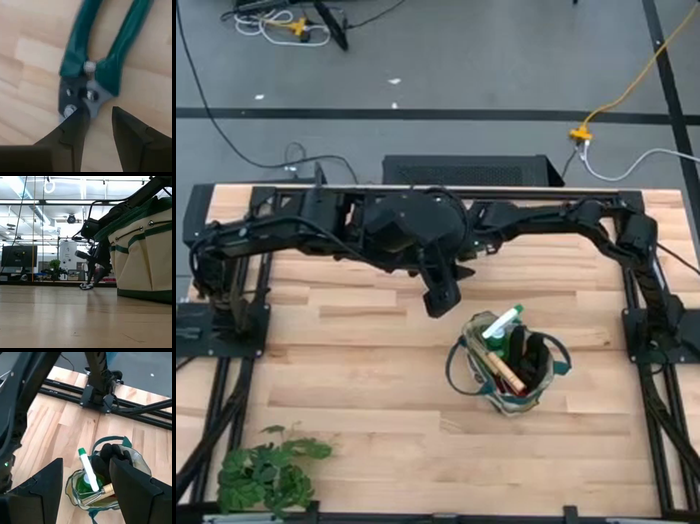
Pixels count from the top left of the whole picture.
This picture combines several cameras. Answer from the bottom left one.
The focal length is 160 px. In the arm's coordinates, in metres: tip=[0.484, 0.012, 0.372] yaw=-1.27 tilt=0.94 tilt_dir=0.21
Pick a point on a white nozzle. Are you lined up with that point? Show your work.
White nozzle: pixel (87, 473)
Going straight down, the gripper lands at: (62, 522)
Error right in the image ~ 0.042 m
Error up in the image ~ 0.074 m
Image right, in the arm's axes = (cos(yaw), sin(yaw)) = (cos(-1.27), sin(-1.27)) = (0.296, -0.955)
Image up, in the arm's axes = (-sin(yaw), cos(yaw)) = (0.955, 0.296)
Move = error right * image right + error up * image up = 0.042 * (0.296, -0.955) + 0.074 * (0.955, 0.296) = (0.083, -0.018) m
New position = tip + move = (0.484, 0.012) + (0.083, -0.018) = (0.567, -0.006) m
Distance to move = sqrt(0.083**2 + (-0.018)**2) = 0.085 m
Lined up (within 0.02 m)? 0.085 >= 0.02, so no
